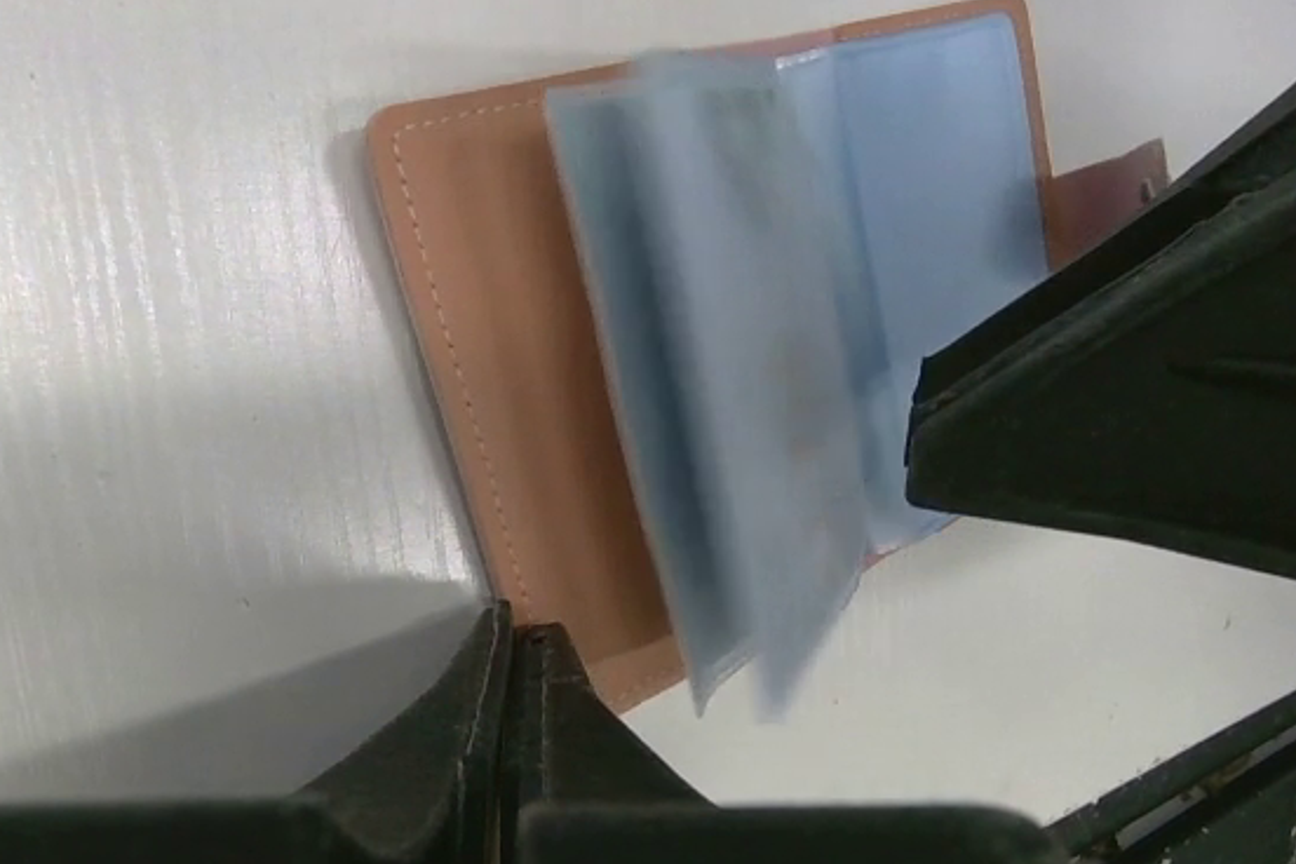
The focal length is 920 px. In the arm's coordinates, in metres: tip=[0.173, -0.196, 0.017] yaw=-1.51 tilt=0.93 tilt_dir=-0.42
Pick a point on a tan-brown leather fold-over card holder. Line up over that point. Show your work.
Tan-brown leather fold-over card holder: pixel (463, 170)
Going straight down, the gripper lands at: (517, 638)
Offset right in the picture ~ -0.013 m
Offset up in the picture ~ 0.072 m
Picture right, in the arm's axes = (cos(yaw), sin(yaw)) = (cos(-1.51), sin(-1.51)) = (0.061, -0.998)
Picture up, in the arm's axes = (-sin(yaw), cos(yaw)) = (0.998, 0.061)
Move = offset right * picture right + offset up * picture up = -0.013 * (0.061, -0.998) + 0.072 * (0.998, 0.061) = (0.071, 0.017) m
Goal = tip + move = (0.173, -0.196) + (0.071, 0.017) = (0.244, -0.179) m
Length of the move = sqrt(0.071**2 + 0.017**2) = 0.073 m
Lined up to begin with (within 0.02 m)? 0.073 >= 0.02, so no
